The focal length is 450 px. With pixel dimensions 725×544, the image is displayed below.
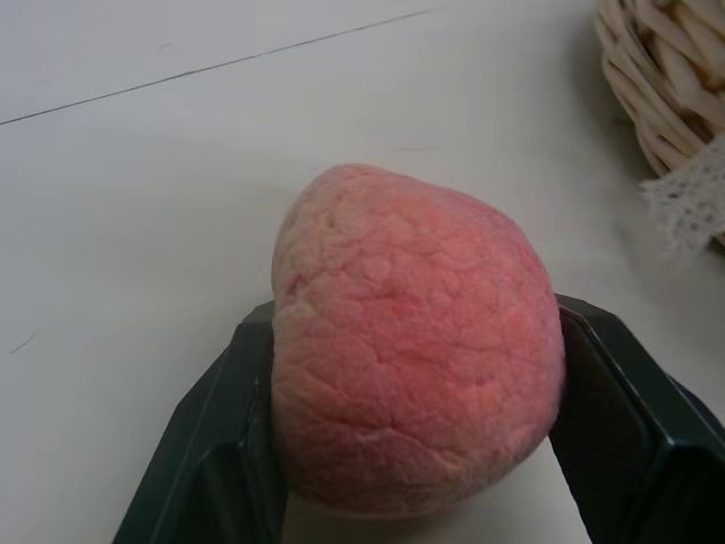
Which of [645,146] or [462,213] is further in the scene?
[645,146]

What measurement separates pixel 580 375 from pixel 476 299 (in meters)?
0.025

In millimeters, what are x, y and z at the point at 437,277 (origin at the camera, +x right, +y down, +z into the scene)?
(10, 0, 62)

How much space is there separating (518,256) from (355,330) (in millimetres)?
29

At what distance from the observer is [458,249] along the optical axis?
6.5cm

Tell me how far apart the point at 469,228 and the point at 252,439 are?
43 millimetres

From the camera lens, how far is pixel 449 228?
67 millimetres

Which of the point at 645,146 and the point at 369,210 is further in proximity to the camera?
the point at 645,146

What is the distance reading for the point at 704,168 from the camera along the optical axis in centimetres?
11.6

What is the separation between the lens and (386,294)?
0.061 metres

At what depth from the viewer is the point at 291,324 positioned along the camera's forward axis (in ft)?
0.211

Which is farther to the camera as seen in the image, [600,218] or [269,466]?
[600,218]

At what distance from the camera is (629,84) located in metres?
0.149

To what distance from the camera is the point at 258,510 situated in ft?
0.199

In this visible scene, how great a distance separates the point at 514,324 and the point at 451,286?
11mm

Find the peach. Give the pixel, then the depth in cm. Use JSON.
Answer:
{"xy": [414, 339], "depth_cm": 5.9}

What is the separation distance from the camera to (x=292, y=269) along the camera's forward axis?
0.225 ft

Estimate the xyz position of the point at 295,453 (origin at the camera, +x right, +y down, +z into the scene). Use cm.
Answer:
(-0.9, 2.5, 6.2)
